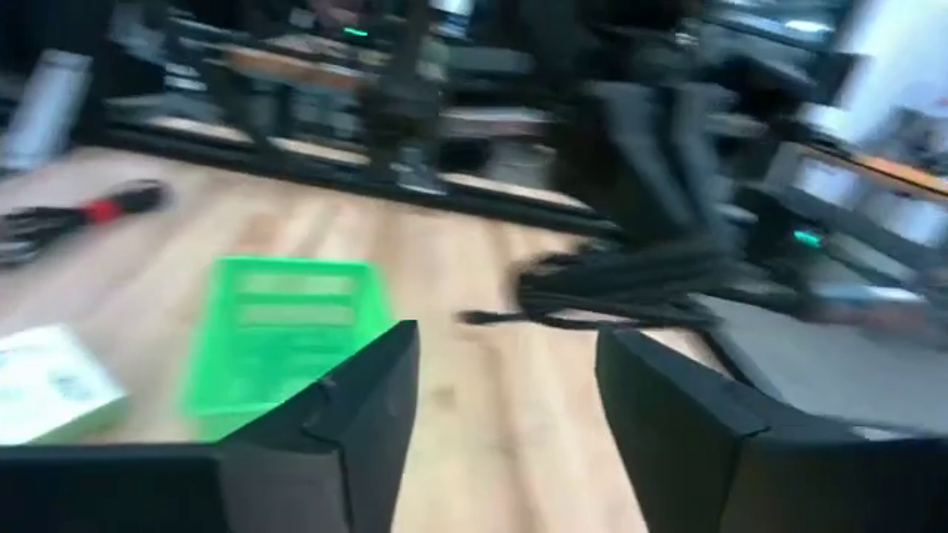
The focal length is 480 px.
1. How far do the fingertips need to slide left or right to match up with the green bin seen at (298, 311)?
Left by 144 millimeters
2. how far till the fingertips are even with the green bin seen at (298, 311)
237 millimeters
